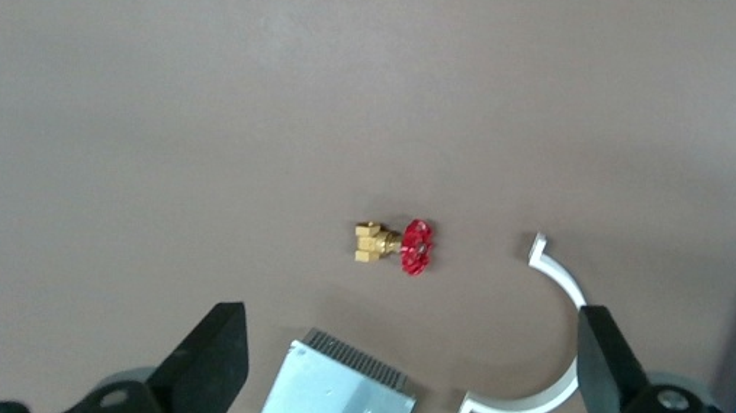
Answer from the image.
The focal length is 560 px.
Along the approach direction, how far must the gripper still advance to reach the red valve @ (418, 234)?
351 millimetres
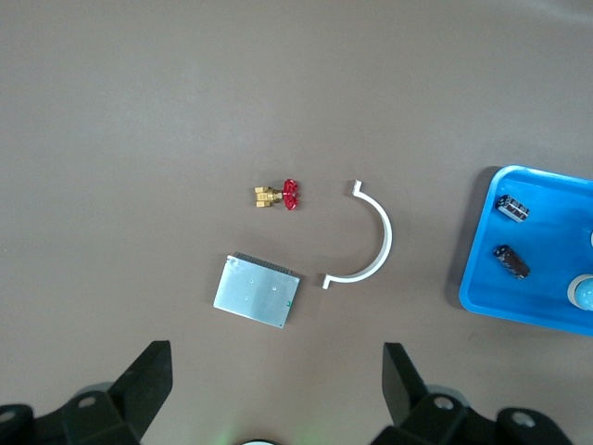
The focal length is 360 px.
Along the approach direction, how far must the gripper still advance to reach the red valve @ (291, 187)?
439 millimetres
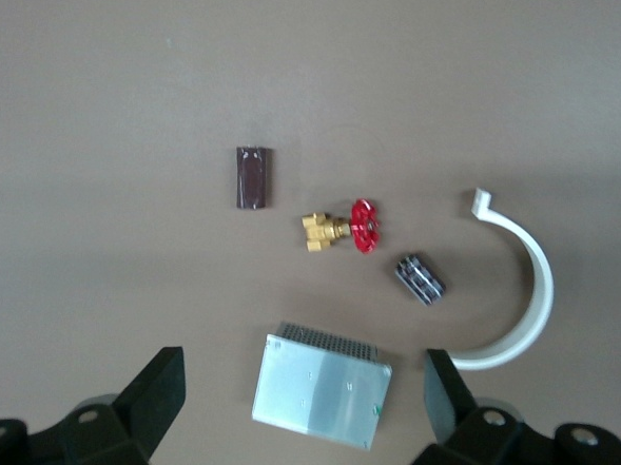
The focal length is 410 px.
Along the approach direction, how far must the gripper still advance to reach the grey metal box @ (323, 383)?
241 millimetres
